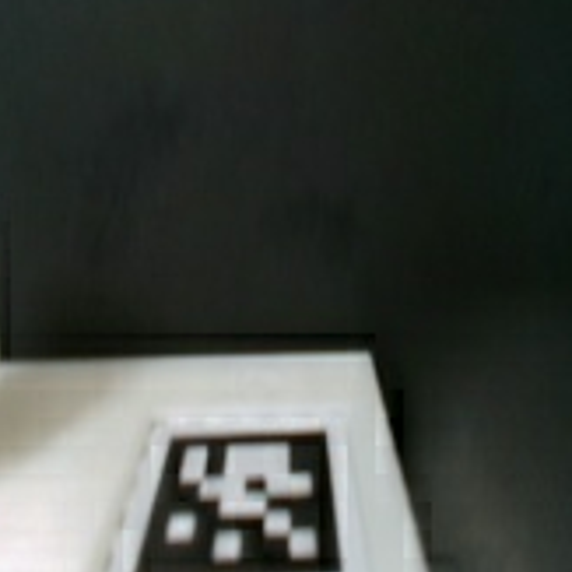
How far is the surface at column 391, row 271 from where the picture was taken? I need it in meters. 0.088 m
How far does the camera sit from the surface at column 191, row 391? I need it in meters. 0.080 m
What distance is there between the surface at column 314, row 68 and the surface at column 493, row 177? I need it in meters. 0.029 m
